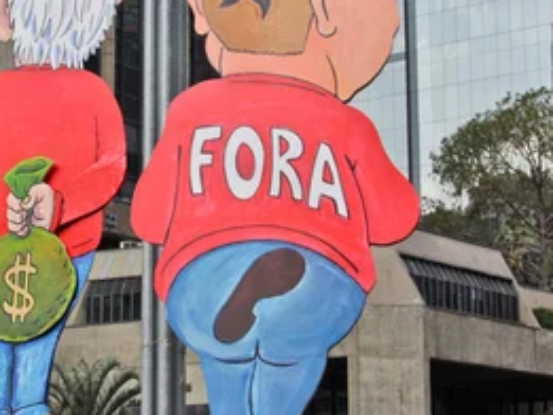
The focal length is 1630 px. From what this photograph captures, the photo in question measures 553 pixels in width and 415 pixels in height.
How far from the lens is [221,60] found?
1584cm

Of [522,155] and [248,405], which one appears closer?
[248,405]

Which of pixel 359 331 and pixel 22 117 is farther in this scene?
pixel 359 331

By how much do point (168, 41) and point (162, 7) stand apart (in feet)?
1.43

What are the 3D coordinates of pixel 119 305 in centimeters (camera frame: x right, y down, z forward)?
(-449, 283, 4655)

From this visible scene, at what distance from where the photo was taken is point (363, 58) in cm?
1556

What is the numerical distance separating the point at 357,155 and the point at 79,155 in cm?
330

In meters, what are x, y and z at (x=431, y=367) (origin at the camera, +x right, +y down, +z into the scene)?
(4.61, 4.78, 49.33)

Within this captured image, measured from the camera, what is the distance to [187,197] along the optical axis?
15766mm

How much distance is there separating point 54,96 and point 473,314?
3346 centimetres

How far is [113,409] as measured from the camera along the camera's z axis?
134ft

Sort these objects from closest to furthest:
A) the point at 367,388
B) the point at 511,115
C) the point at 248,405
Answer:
the point at 248,405, the point at 367,388, the point at 511,115

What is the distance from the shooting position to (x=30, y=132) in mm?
17339

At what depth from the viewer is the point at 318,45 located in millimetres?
15571

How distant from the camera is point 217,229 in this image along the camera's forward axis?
51.1 ft

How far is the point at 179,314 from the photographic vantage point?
15853 mm

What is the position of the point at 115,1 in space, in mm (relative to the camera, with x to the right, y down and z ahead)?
(-1751, -2251, 17588)

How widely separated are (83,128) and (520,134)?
41306mm

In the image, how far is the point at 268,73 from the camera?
15.6 m

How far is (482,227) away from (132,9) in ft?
50.4

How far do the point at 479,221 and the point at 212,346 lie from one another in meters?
45.9

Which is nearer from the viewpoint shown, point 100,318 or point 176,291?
point 176,291

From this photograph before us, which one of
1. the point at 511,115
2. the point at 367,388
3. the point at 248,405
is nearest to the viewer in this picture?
the point at 248,405
